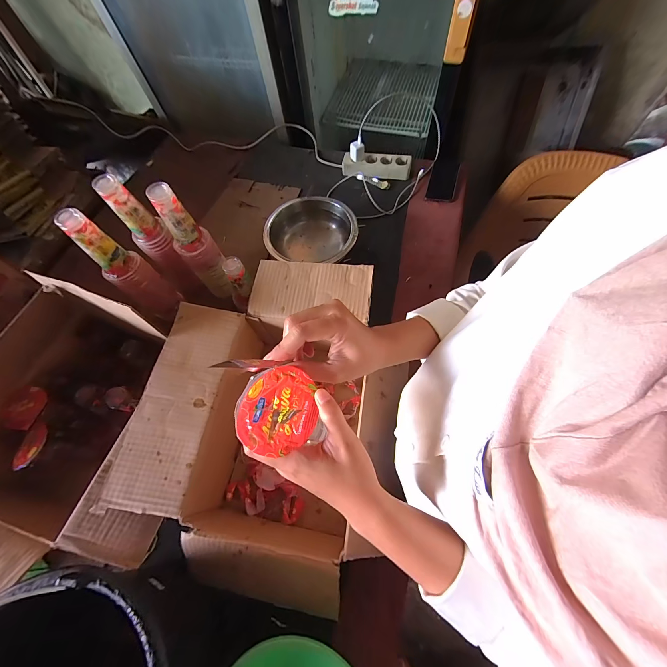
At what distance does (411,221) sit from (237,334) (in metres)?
0.557

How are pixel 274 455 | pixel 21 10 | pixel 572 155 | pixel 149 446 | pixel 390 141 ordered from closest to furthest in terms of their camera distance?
pixel 274 455, pixel 149 446, pixel 572 155, pixel 390 141, pixel 21 10

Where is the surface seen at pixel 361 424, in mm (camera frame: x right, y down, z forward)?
(44, 144, 456)

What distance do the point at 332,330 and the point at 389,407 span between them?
0.942 feet

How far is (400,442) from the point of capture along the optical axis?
0.359 m

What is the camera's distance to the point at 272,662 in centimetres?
46.8

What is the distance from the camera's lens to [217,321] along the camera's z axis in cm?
53.3

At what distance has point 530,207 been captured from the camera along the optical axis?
0.934 m

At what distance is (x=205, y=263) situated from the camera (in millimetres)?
607

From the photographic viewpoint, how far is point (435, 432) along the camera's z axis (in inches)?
11.35

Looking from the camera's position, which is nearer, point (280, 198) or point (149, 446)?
point (149, 446)

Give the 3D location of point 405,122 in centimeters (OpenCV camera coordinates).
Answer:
(25.9, -76.2, 104.2)

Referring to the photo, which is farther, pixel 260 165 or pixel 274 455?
pixel 260 165

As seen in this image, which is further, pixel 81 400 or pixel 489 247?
pixel 489 247

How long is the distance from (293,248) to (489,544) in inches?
26.47

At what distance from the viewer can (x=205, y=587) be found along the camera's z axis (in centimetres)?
43.9

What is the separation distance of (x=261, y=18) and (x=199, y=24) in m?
0.234

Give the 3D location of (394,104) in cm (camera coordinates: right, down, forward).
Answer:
(22.2, -84.3, 106.0)

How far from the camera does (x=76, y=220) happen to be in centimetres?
46.7

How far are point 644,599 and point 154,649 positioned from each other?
1.306 feet

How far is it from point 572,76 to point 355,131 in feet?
2.829

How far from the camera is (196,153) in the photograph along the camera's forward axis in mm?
965

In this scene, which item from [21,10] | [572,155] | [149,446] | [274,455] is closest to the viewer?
[274,455]
